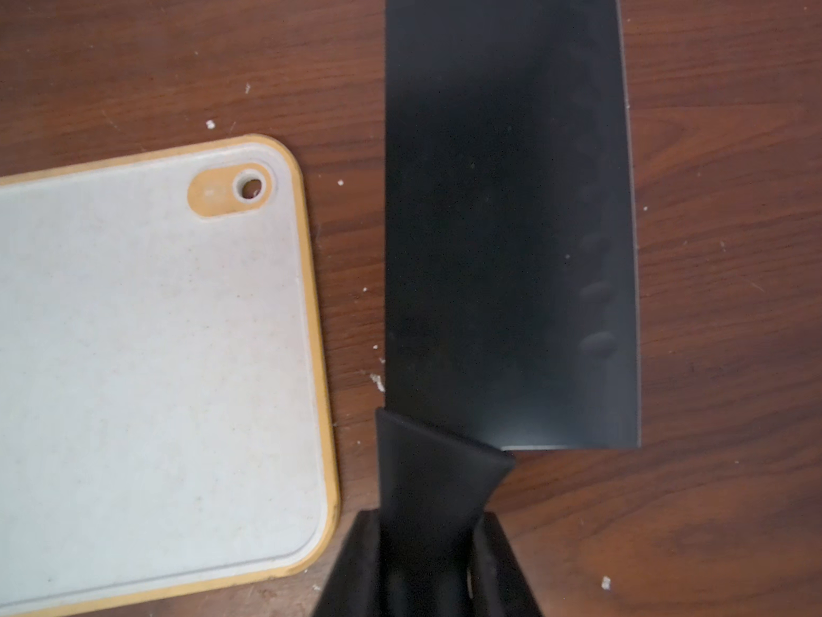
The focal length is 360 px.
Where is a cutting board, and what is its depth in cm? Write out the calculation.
Location: (114, 452)
Edge pixels: (66, 168), (122, 604)
Span in pixels = √((122 - 66)² + (604 - 168)²) = 440 px
Actual span ≈ 20.9 cm
Distance = focal length · actual span / span in pixels = 360 · 20.9 / 440 = 17.1 cm
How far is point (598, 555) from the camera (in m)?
0.17
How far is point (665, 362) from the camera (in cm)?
17.9
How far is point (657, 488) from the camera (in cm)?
16.9
